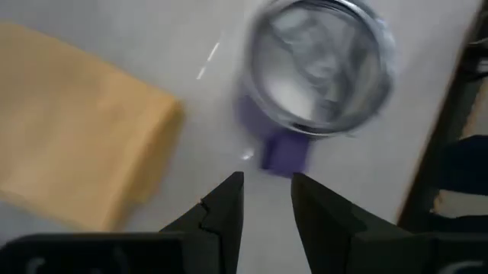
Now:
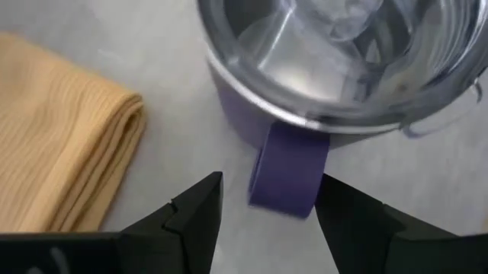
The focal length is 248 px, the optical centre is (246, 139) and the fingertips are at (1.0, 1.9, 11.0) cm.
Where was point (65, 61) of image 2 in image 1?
[128, 75]
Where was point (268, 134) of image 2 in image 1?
[273, 131]
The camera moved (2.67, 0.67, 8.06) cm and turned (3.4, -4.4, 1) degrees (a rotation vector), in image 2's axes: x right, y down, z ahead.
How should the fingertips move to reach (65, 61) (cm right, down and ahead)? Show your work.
Same point in image 1: (128, 75)
Lens distortion: small
Without the rotation = (128, 75) rotated by (-3.4, 4.4, -1) degrees = (151, 94)
Shift in x = 151 - 65 = 86 px
Pixels from centre = 151 - 246 = -95 px
Depth = (focal length * move right - pixels from centre * move ahead) / shift = (248 * 2.67 - (-95) * 8.06) / 86 = (662.16 - (-765.7)) / 86 = 1427.86 / 86 = 16.6 cm
Right of the camera ≈ -12.3 cm
Down from the camera ≈ -5.4 cm
Offset = (right, down, depth) - fingertips = (-12.3, -5.4, 16.6) - (1.0, 1.9, 11.0) = (-13.3, -7.3, 5.6) cm
If I closed now, would that point be between the fingertips? no
